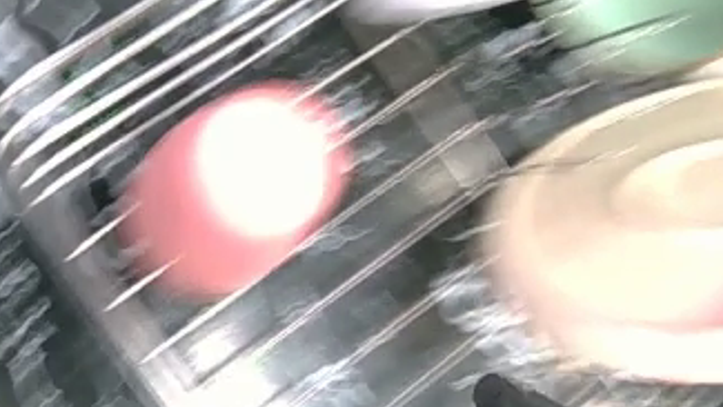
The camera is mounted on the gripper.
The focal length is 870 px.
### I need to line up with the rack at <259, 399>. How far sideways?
About 12 mm right.

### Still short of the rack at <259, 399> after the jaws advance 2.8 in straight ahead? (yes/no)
Yes.

